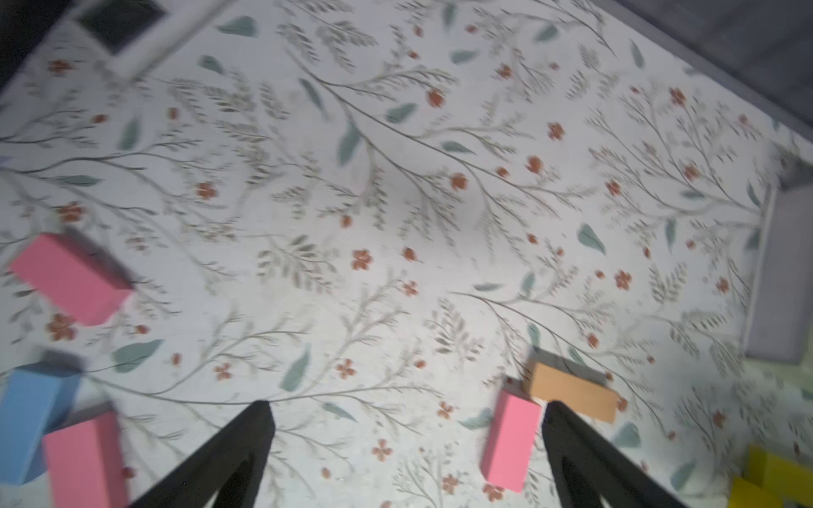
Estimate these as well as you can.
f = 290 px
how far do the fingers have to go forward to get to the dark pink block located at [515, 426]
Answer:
7.4cm.
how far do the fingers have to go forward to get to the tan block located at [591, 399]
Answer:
9.0cm.
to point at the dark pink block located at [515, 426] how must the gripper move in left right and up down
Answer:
Right 8.2cm and down 11.7cm.
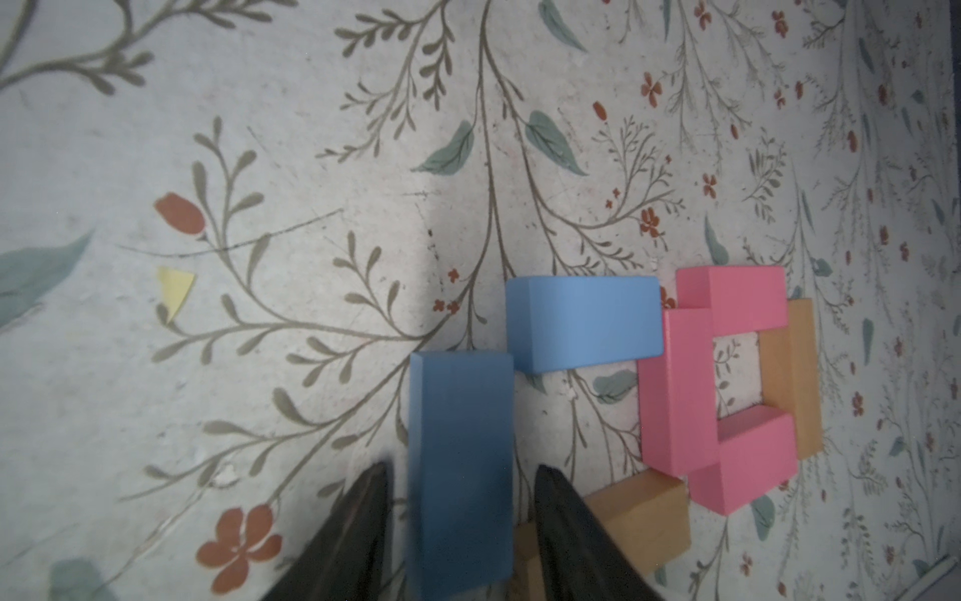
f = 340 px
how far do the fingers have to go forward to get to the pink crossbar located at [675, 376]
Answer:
4.3cm.
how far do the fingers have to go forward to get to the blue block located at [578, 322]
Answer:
3.5cm.
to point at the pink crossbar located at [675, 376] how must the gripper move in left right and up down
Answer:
Right 8.2cm and up 0.2cm.
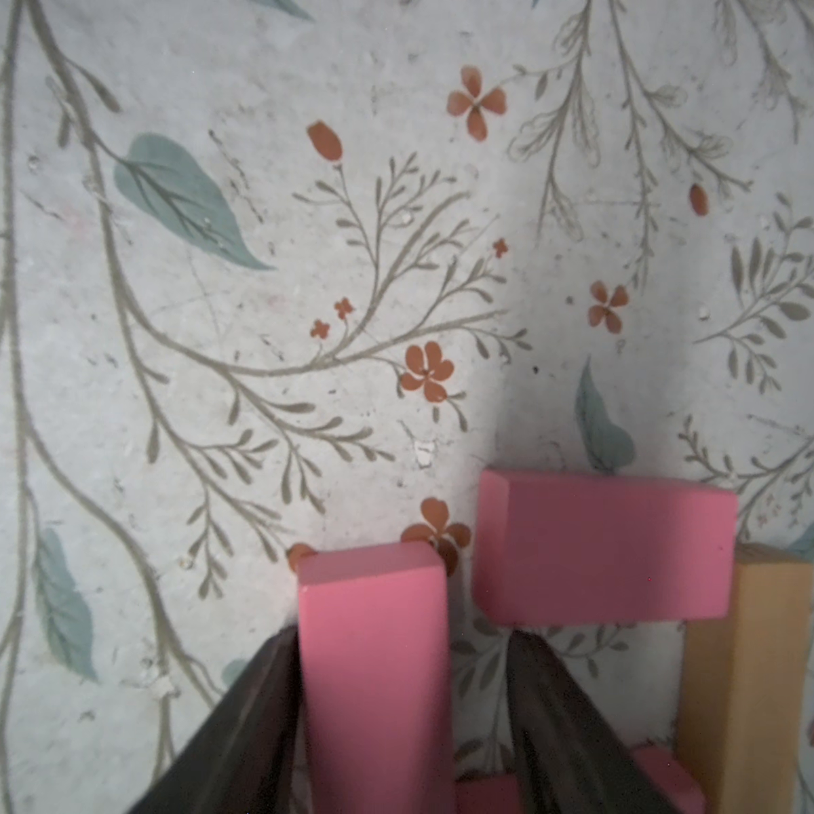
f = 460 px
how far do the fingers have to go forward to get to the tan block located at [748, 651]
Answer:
1.3cm.
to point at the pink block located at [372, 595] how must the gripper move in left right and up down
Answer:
Left 0.7cm and up 2.1cm.
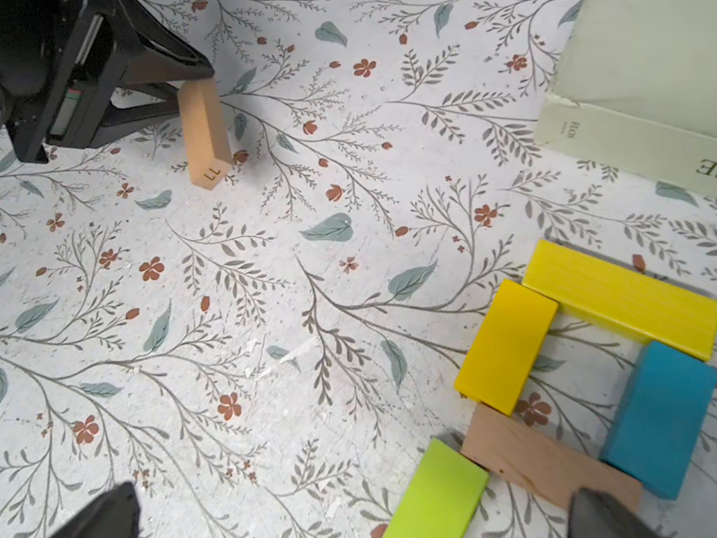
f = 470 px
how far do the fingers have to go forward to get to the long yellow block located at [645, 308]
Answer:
13.5cm.
